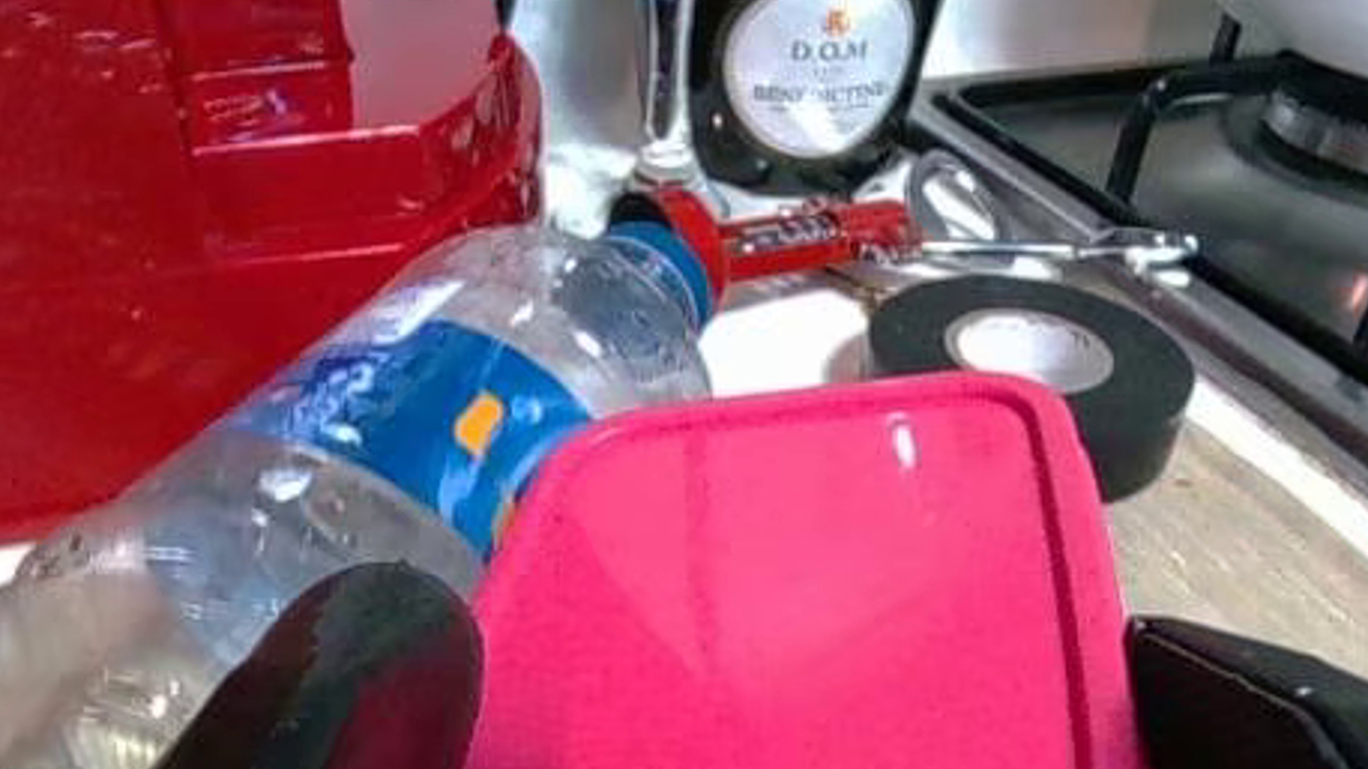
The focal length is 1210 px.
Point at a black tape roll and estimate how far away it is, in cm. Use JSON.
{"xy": [1124, 378], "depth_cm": 26.8}
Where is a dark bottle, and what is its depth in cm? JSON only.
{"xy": [818, 1], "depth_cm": 34.5}
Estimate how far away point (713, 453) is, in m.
0.14
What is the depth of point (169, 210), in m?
0.22
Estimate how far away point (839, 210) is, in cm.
33.5
